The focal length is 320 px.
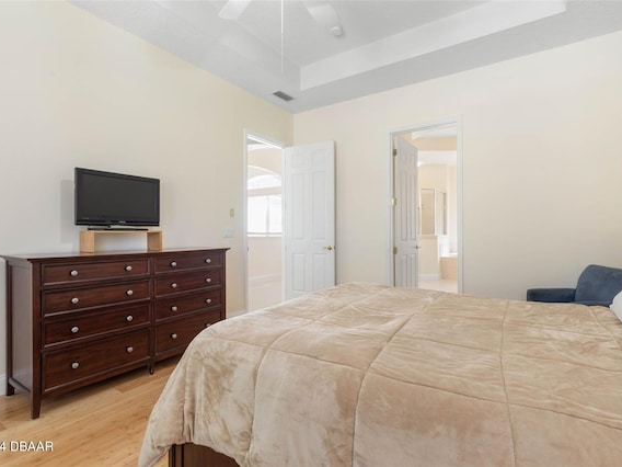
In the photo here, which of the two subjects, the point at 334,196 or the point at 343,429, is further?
the point at 334,196

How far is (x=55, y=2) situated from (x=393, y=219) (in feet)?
12.2

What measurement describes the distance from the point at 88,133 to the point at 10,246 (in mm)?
1022

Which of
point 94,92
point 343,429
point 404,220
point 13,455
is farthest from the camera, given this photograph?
point 404,220

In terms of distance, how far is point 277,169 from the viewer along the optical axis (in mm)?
7546

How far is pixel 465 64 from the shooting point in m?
3.37

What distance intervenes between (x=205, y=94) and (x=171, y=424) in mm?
3327

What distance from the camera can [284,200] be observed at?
469 centimetres

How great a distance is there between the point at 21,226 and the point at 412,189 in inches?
163

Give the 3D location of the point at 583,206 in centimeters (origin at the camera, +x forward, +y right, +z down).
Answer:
(296, 256, -25)

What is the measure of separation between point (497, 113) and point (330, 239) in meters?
2.38

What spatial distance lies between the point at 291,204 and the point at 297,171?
48 centimetres

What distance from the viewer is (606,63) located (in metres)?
2.88

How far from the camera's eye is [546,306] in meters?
1.76

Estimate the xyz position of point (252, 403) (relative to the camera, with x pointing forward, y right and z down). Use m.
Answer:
(1.12, -0.20, 0.59)

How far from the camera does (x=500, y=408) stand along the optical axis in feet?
2.56

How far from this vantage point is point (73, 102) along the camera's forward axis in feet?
8.45

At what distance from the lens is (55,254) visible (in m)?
2.16

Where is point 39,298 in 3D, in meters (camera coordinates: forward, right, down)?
(1.96, -1.63, 0.39)

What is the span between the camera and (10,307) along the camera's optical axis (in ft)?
7.30

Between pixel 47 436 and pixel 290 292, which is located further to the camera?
pixel 290 292

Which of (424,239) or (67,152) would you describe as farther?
(424,239)

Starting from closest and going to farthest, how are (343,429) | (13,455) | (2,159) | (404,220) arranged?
(343,429)
(13,455)
(2,159)
(404,220)
